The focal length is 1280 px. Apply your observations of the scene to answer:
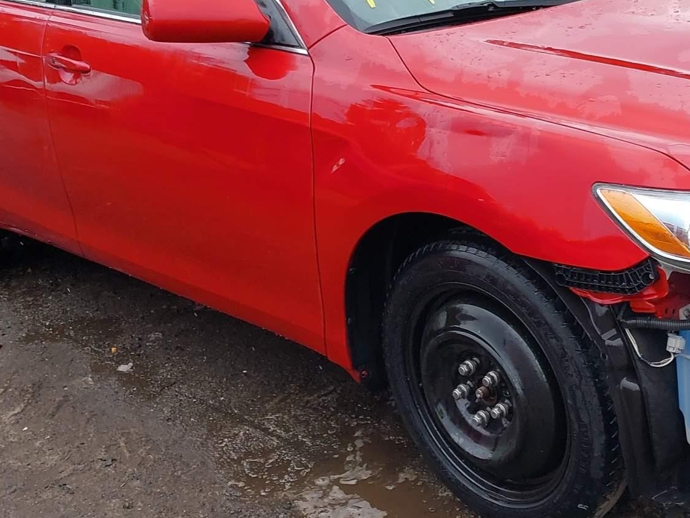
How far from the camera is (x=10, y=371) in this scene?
182 inches

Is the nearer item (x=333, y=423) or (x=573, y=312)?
(x=573, y=312)

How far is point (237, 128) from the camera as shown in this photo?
11.4ft

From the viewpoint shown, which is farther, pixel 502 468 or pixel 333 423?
pixel 333 423

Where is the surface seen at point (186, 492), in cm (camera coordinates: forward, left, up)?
(368, 43, -64)

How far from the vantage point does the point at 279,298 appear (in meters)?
3.58

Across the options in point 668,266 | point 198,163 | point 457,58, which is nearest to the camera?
point 668,266

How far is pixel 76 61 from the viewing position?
406 centimetres

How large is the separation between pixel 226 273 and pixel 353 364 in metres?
0.53

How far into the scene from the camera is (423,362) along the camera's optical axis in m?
3.25

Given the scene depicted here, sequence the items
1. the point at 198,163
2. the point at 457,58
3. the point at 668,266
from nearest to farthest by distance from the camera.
the point at 668,266 → the point at 457,58 → the point at 198,163

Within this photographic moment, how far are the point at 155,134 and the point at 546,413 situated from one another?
152 cm

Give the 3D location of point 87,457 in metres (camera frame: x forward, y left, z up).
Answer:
(3.96, 0.76, -0.58)

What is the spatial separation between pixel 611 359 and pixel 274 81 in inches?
47.6

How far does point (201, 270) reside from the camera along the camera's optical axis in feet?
12.7

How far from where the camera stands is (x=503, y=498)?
317 centimetres

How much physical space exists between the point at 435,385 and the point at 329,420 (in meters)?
0.75

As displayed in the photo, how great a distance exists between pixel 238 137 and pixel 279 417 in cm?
98

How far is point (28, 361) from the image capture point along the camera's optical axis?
15.4 ft

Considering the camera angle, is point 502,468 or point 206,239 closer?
point 502,468

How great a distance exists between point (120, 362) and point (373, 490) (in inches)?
54.0

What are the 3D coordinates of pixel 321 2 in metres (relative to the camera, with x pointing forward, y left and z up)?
(3.30, 0.06, 0.66)

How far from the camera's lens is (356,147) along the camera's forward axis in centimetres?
311
